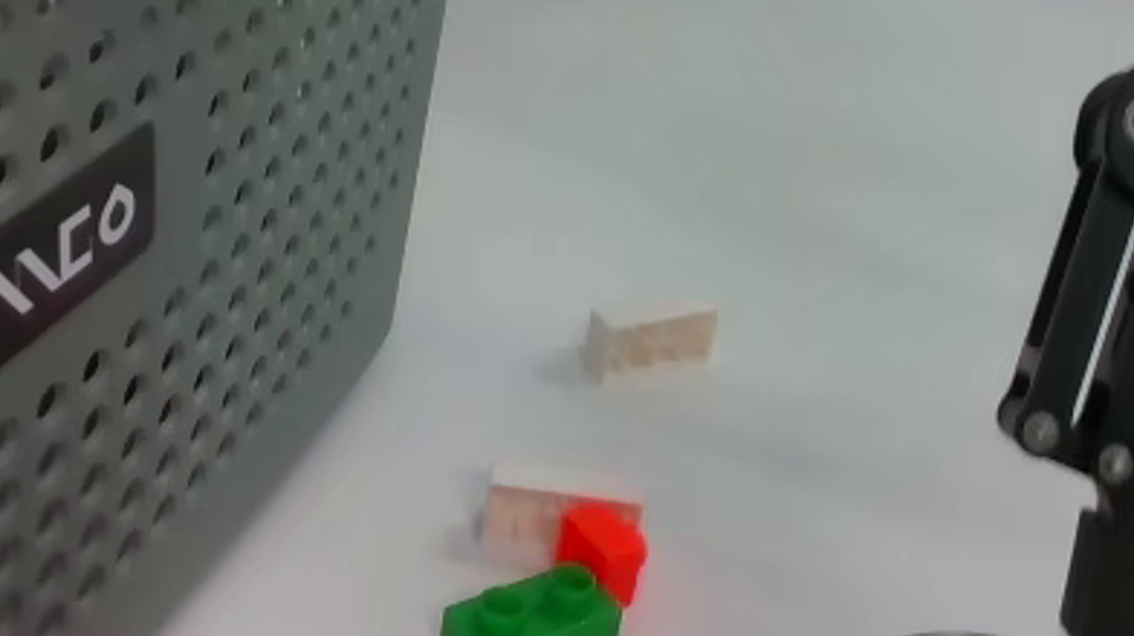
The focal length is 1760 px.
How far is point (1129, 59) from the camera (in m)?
0.661
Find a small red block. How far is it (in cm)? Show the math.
Location: (603, 539)
Endpoints: (564, 521), (639, 570)
Span in the image = √((639 − 564)² + (570 − 521)²) = 90 px
True span ≈ 1.7 cm
Depth = focal length × true span ÷ span in the image = 1760 × 1.7 ÷ 90 = 33.2 cm
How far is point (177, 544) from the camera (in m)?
0.304
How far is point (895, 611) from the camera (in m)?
0.362
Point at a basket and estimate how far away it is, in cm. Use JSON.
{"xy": [62, 134], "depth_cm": 23.1}
